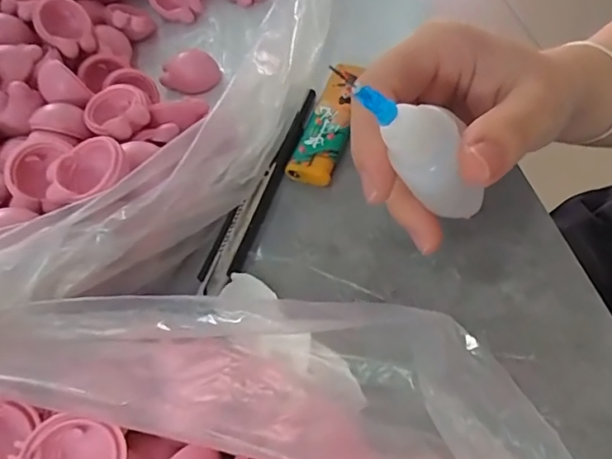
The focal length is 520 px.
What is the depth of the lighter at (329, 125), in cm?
28.0
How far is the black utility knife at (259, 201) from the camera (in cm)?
25.9
